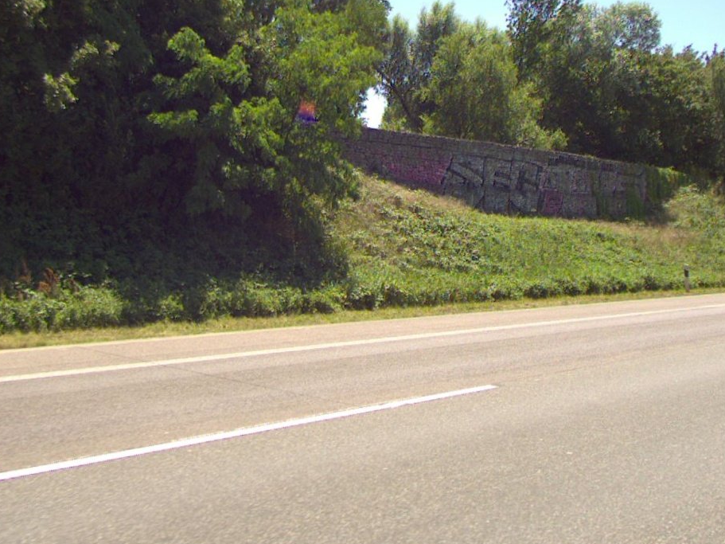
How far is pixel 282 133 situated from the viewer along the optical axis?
2402cm

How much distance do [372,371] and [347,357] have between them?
4.24 ft

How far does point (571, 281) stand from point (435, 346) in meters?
16.0

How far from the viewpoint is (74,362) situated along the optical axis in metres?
10.0

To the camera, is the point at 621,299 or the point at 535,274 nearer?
the point at 621,299

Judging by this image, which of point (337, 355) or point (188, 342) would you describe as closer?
point (337, 355)

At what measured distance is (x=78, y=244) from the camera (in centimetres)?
1746

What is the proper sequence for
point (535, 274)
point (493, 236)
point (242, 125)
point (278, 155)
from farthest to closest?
point (493, 236), point (535, 274), point (278, 155), point (242, 125)

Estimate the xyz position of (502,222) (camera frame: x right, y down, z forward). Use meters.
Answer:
(5.33, -1.86, 31.22)

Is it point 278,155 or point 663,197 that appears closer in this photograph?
point 278,155

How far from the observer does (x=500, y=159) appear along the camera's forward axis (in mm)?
36070

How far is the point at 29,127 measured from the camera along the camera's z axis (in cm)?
1701

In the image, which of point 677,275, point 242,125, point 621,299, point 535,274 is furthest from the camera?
point 677,275

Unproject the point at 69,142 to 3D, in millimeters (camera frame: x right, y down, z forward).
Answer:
(-6648, -2815, 17282)

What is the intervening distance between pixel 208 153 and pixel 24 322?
6886 mm

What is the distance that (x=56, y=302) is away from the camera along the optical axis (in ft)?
47.1

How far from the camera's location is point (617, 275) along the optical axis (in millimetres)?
29751

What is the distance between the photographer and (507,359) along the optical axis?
10.7 m

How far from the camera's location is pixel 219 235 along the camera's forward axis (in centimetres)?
2050

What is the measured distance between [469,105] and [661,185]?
1526cm

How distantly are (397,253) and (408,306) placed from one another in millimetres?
4123

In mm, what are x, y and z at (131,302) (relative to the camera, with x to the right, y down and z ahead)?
(-4579, 574, 15301)

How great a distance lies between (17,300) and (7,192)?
210 inches
